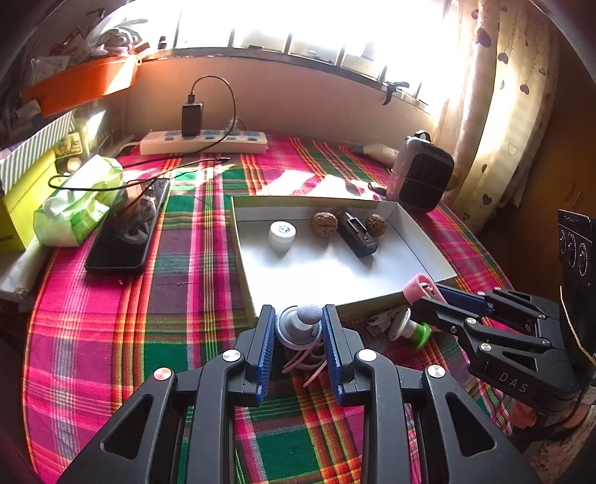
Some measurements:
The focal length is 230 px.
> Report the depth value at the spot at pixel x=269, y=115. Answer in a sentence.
The distance between the lens and the spot at pixel x=269, y=115 is 0.501 m.
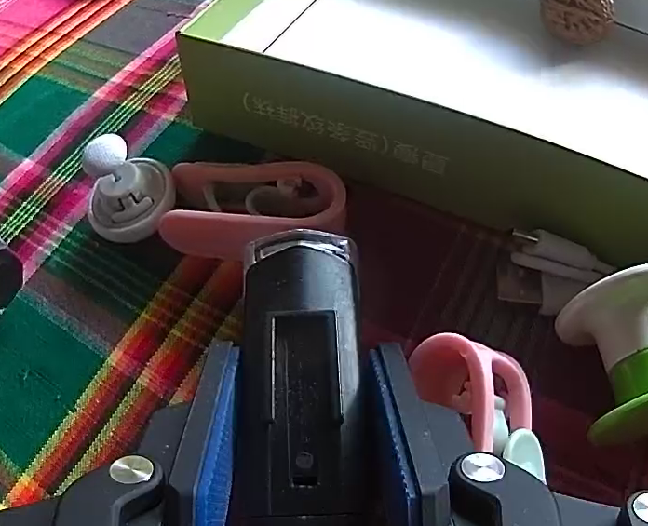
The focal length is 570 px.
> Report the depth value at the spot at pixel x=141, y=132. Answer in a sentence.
The distance between the lens and the spot at pixel x=141, y=132 is 0.180 m.
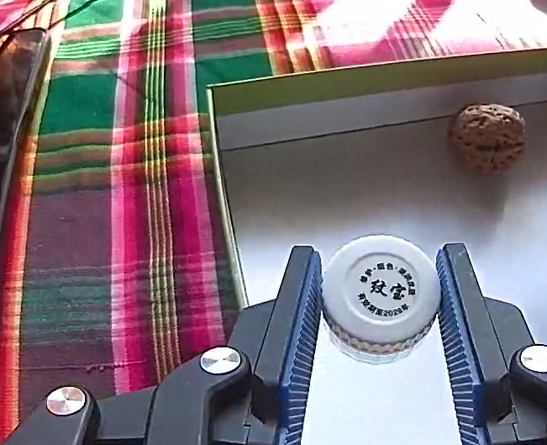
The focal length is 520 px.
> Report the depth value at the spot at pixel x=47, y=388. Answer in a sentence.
The distance between the lens and the spot at pixel x=47, y=388 is 0.159 m.
